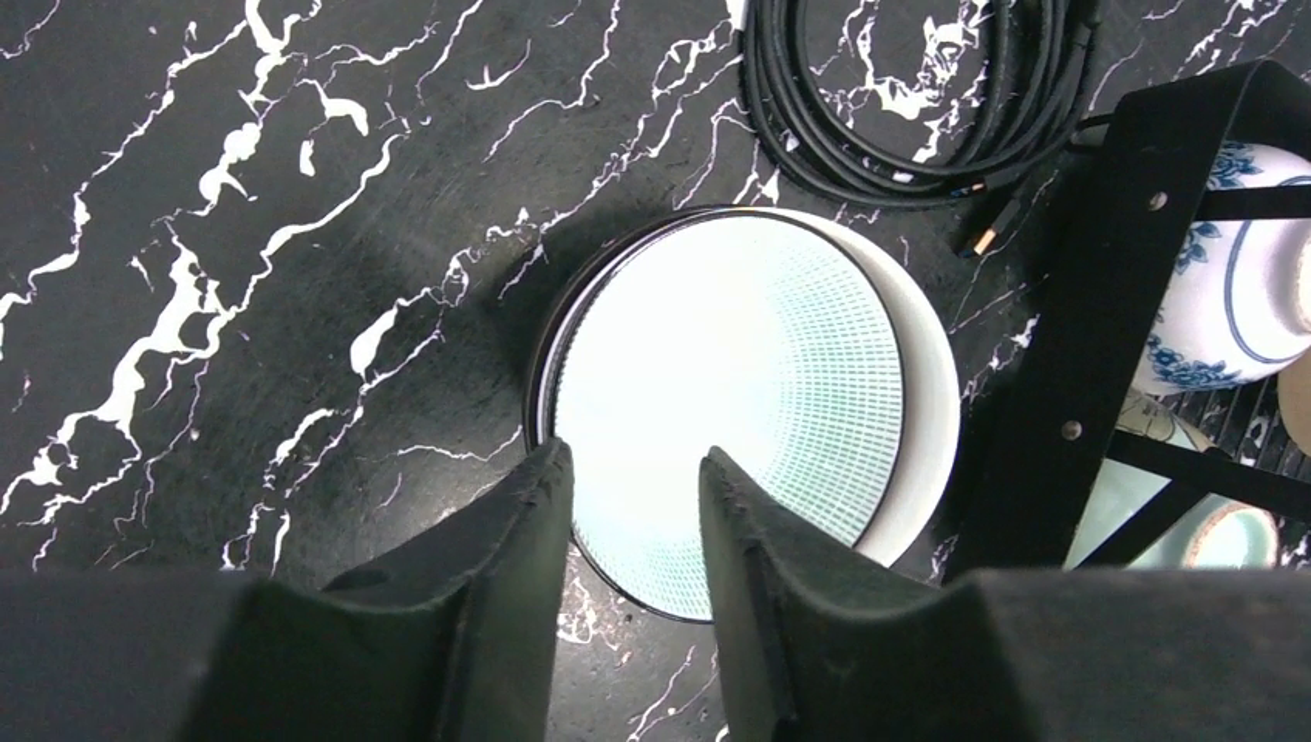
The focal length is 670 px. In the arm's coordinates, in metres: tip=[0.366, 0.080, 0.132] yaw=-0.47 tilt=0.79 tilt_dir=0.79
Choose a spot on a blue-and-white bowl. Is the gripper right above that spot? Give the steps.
Blue-and-white bowl: pixel (1239, 257)
Spot straight below the gripper: (595, 424)
Offset right in the image ≈ 0.258 m
Offset up in the image ≈ 0.051 m
Image right, in the arm's axes = (cos(yaw), sin(yaw)) = (cos(-0.47), sin(-0.47)) = (0.892, -0.453)
Image up, in the arm's axes = (-sin(yaw), cos(yaw)) = (0.453, 0.892)
Move = offset right × image right + offset up × image up = 0.258 × (0.892, -0.453) + 0.051 × (0.453, 0.892) = (0.253, -0.071) m
New position = tip + move = (0.366, 0.080) + (0.253, -0.071) = (0.619, 0.009) m
Length of the move = √(0.253² + (-0.071)²) = 0.263 m
Lined up (within 0.02 m)? 0.263 ≥ 0.02, so no
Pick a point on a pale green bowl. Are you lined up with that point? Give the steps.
Pale green bowl: pixel (742, 387)
Spot straight below the gripper: (595, 424)
Offset right in the image ≈ 0.043 m
Offset up in the image ≈ 0.010 m
Image right, in the arm's axes = (cos(yaw), sin(yaw)) = (cos(-0.47), sin(-0.47)) = (0.892, -0.453)
Image up, in the arm's axes = (-sin(yaw), cos(yaw)) = (0.453, 0.892)
Move = offset right × image right + offset up × image up = 0.043 × (0.892, -0.453) + 0.010 × (0.453, 0.892) = (0.043, -0.011) m
New position = tip + move = (0.366, 0.080) + (0.043, -0.011) = (0.409, 0.069) m
Length of the move = √(0.043² + (-0.011)²) = 0.044 m
Lined up (within 0.02 m)? 0.044 ≥ 0.02, so no
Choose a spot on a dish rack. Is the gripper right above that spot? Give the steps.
Dish rack: pixel (1104, 309)
Spot straight below the gripper: (595, 424)
Offset right in the image ≈ 0.214 m
Offset up in the image ≈ 0.030 m
Image right, in the arm's axes = (cos(yaw), sin(yaw)) = (cos(-0.47), sin(-0.47)) = (0.892, -0.453)
Image up, in the arm's axes = (-sin(yaw), cos(yaw)) = (0.453, 0.892)
Move = offset right × image right + offset up × image up = 0.214 × (0.892, -0.453) + 0.030 × (0.453, 0.892) = (0.204, -0.070) m
New position = tip + move = (0.366, 0.080) + (0.204, -0.070) = (0.570, 0.010) m
Length of the move = √(0.204² + (-0.070)²) = 0.216 m
Lined up (within 0.02 m)? 0.216 ≥ 0.02, so no
